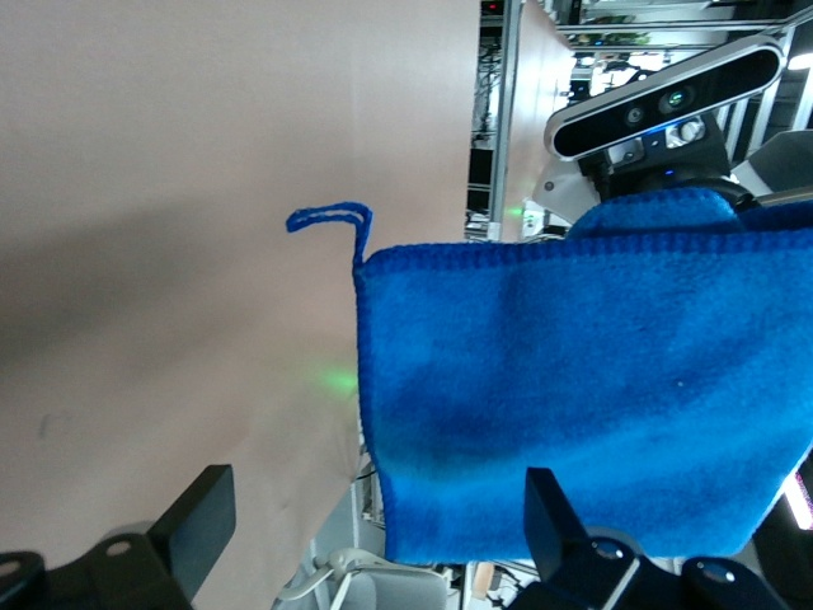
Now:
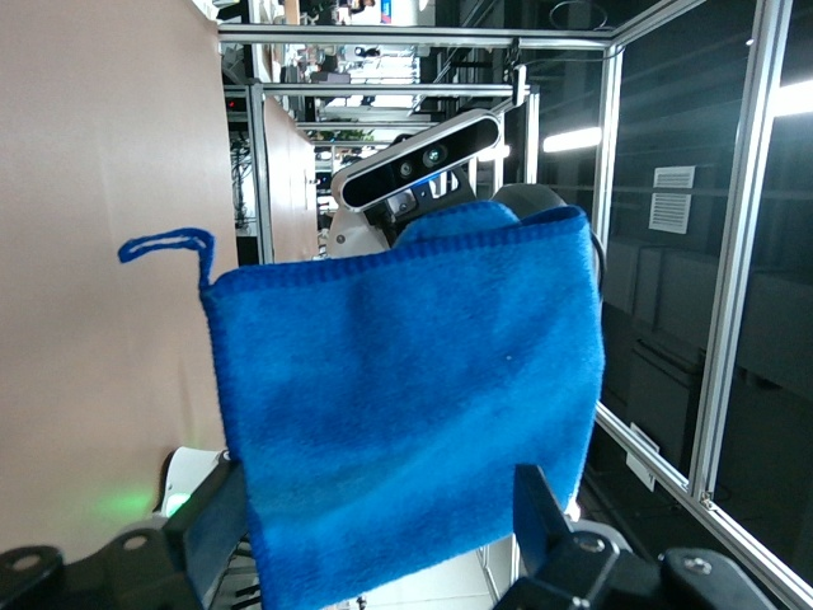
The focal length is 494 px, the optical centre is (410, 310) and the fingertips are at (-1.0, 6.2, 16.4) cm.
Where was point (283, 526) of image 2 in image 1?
[411, 484]
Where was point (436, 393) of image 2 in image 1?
[580, 406]
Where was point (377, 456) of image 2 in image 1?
[504, 455]
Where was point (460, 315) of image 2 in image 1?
[627, 326]
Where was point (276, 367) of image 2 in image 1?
[416, 349]
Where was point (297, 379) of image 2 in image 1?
[436, 364]
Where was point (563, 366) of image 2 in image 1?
[758, 405]
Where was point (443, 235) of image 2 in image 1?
[628, 228]
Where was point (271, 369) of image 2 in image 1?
[411, 350]
